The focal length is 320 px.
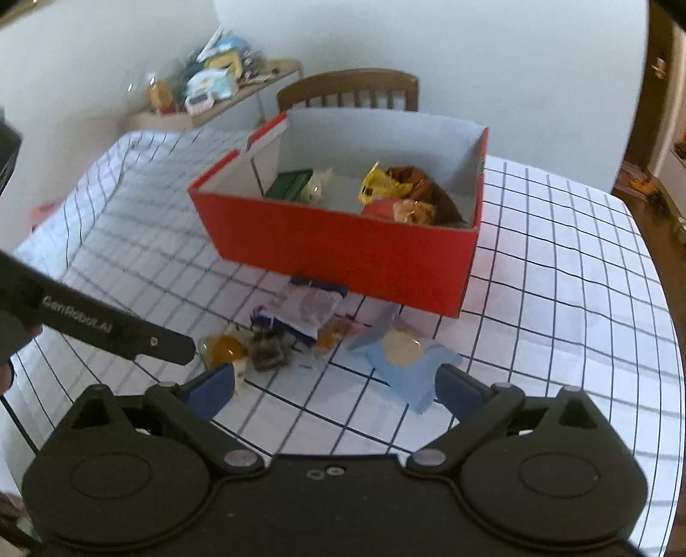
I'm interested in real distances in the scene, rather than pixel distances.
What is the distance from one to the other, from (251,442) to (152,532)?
22.4cm

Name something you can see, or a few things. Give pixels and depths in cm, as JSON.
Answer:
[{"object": "cluttered sideboard", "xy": [215, 99], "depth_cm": 80.4}, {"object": "wooden chair", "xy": [347, 88], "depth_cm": 87.2}, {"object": "pale blue sachet", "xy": [407, 364], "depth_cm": 25.1}]

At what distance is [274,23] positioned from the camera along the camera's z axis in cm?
90.3

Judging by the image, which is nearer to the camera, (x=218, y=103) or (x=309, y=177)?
(x=309, y=177)

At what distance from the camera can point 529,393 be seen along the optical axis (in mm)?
226

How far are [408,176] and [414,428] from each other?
270 mm

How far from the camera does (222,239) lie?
338mm

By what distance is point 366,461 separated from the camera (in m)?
0.057

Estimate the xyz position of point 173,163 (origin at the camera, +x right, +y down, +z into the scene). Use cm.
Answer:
(-36.8, -29.3, 61.5)

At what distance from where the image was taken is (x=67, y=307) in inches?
3.96

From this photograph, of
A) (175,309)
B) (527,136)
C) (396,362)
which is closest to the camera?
(396,362)

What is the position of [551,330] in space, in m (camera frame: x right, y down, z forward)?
(0.209, 0.037, 0.259)

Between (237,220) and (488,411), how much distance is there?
0.918 ft

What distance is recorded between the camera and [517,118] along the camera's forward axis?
878 millimetres

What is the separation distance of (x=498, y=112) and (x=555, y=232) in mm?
844

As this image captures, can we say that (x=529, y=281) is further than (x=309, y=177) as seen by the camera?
No

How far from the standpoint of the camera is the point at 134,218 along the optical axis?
49.0 cm

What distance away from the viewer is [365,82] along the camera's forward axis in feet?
2.802
